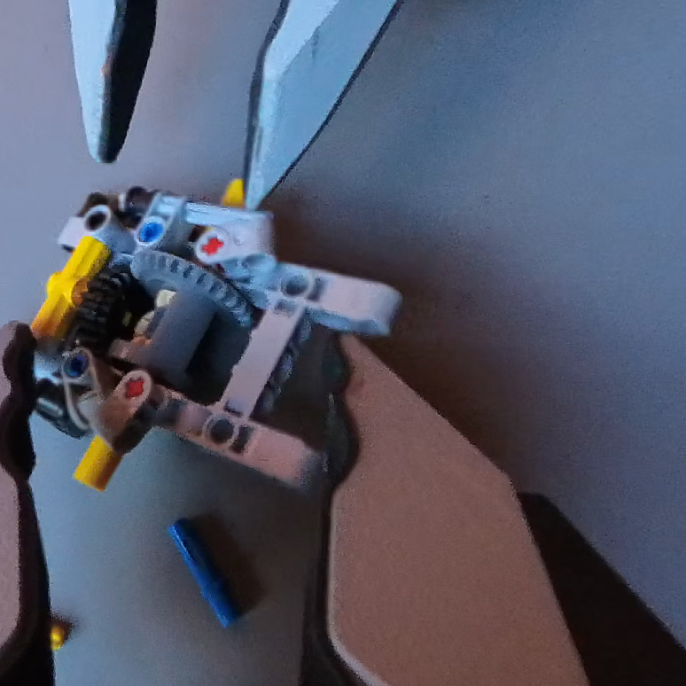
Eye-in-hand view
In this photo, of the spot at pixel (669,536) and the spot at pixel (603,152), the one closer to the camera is the spot at pixel (669,536).
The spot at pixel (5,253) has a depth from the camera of 17.0 centimeters.
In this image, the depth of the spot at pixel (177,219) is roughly 14.6 centimeters.
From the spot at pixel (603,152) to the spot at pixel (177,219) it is 9.9 centimeters.
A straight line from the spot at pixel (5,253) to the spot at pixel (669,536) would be 16.0 centimeters long.
